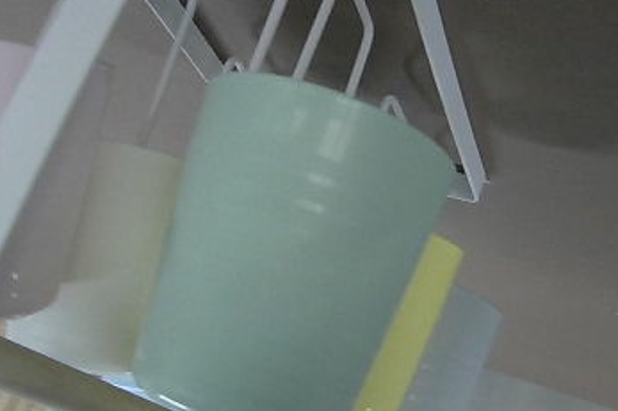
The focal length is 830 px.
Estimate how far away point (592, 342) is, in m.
0.620
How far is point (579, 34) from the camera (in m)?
0.287
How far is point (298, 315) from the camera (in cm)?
19.5
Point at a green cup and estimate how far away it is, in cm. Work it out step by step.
Location: (314, 194)
Opposite edges: (171, 224), (399, 300)
Size in the image = √((399 - 171)² + (300 - 224)²) = 240 px
True size ≈ 6.2 cm
Distance from the camera = focal length · true size / size in the image = 830 · 6.2 / 240 = 21.4 cm
